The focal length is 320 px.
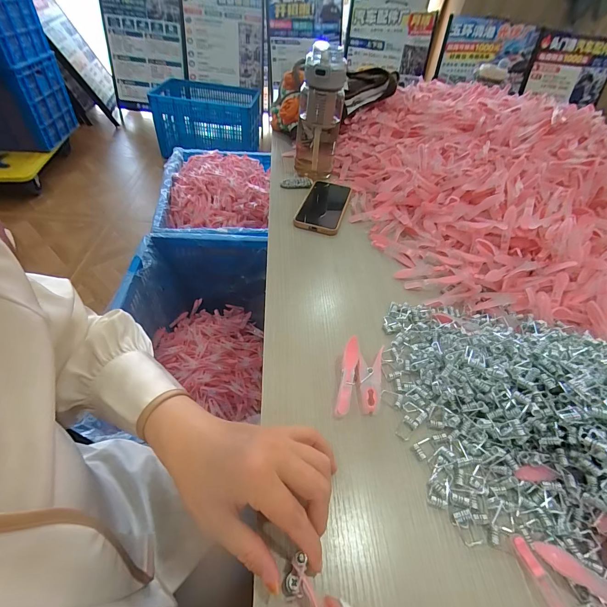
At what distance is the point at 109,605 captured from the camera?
0.720 ft

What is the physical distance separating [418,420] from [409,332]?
0.109 metres

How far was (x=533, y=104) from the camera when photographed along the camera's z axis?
0.647 metres

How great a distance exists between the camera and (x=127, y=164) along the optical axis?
226.5cm

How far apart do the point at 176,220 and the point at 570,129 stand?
1127 millimetres

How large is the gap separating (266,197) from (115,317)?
3.269 feet

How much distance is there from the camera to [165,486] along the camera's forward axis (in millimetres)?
406

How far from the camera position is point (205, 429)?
0.255 m

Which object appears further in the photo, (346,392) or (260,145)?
(260,145)

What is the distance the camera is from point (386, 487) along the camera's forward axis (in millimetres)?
272

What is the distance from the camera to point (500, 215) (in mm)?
491

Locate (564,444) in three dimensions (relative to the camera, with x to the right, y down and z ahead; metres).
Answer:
(0.231, 0.124, 0.280)

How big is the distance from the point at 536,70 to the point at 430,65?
2.197 ft

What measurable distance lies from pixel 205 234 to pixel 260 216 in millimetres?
252

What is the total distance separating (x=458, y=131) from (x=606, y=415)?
23.67 inches

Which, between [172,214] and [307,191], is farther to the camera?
[172,214]

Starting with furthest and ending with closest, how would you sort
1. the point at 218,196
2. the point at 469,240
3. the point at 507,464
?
the point at 218,196 > the point at 469,240 > the point at 507,464

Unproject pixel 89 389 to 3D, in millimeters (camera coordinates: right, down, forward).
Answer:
(-201, 80, 297)

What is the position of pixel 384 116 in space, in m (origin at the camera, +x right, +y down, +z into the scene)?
(0.178, -0.412, 0.696)

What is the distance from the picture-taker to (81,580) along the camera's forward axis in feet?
0.642

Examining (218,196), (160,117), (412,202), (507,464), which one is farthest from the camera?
(160,117)

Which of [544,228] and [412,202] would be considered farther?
[412,202]

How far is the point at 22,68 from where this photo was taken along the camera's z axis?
162.9 cm
